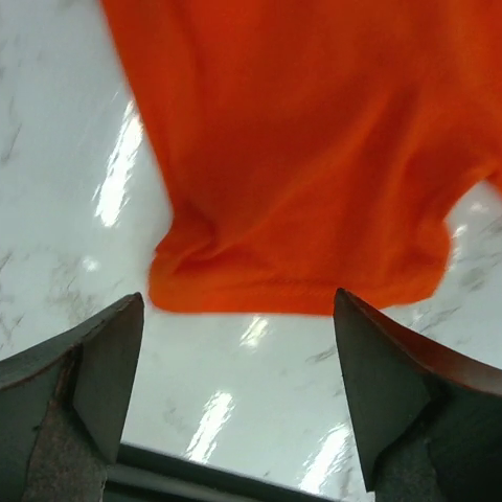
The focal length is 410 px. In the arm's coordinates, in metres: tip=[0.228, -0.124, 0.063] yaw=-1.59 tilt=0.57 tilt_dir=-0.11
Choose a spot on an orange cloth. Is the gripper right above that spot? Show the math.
Orange cloth: pixel (320, 130)
Spot straight below the gripper: (232, 259)
Error right in the picture ≈ 0.038 m
Error up in the picture ≈ 0.059 m
Picture right, in the arm's axes = (cos(yaw), sin(yaw)) = (cos(-1.59), sin(-1.59)) = (-0.019, -1.000)
Picture up, in the arm's axes = (-sin(yaw), cos(yaw)) = (1.000, -0.019)
Move = error right · picture right + error up · picture up = 0.038 · (-0.019, -1.000) + 0.059 · (1.000, -0.019) = (0.058, -0.039) m
Goal = tip + move = (0.228, -0.124) + (0.058, -0.039) = (0.286, -0.163) m
Distance to move = √(0.058² + (-0.039)²) = 0.070 m
Lined up (within 0.02 m)? 0.070 ≥ 0.02, so no
